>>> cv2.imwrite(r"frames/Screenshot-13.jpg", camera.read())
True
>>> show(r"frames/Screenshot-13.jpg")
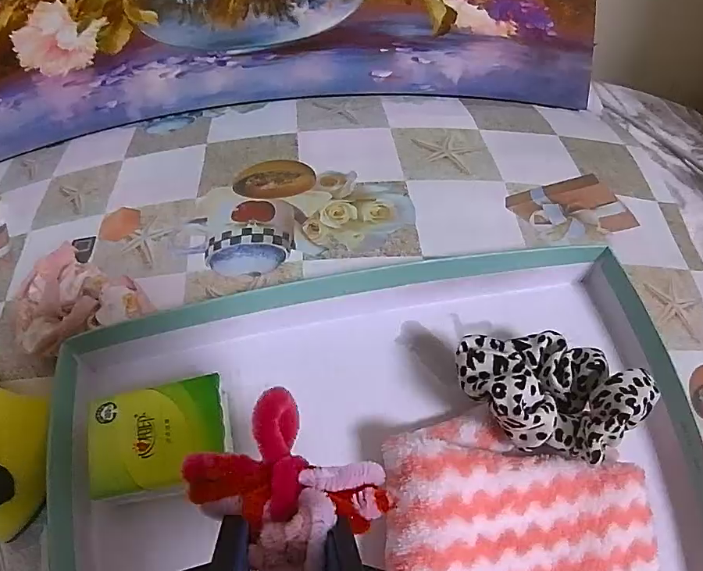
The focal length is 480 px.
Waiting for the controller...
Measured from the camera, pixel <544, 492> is 16.7 cm away.
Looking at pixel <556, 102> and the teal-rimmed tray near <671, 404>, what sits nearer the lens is the teal-rimmed tray near <671, 404>.
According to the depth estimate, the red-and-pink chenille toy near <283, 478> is 11.0 cm from the camera.
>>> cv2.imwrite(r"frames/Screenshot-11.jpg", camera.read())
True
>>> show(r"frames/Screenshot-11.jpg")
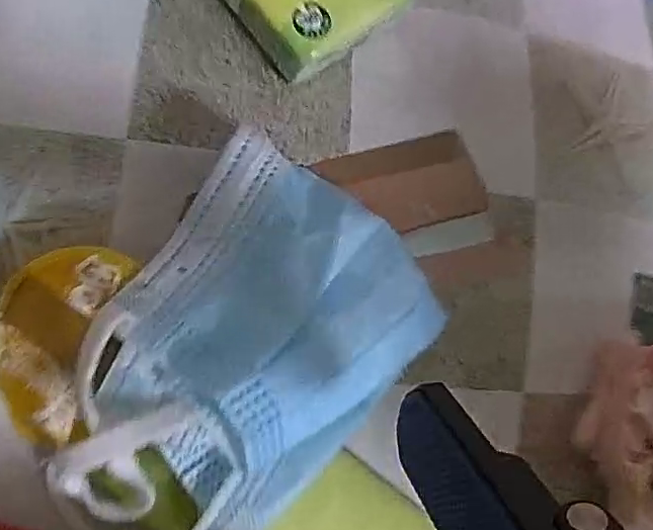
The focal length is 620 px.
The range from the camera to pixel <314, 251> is 15.1 cm.
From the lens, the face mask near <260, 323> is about 13.6 cm away.
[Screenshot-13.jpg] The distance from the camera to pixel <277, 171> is 31.2 cm.
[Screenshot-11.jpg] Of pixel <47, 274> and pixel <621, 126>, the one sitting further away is pixel <621, 126>.
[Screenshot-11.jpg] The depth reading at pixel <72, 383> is 13.9 cm.
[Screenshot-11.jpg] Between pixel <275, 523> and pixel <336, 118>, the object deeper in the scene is pixel <336, 118>.
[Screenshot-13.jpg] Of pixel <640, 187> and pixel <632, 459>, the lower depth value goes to pixel <632, 459>.
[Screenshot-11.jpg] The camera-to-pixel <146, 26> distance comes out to 17.5 cm.
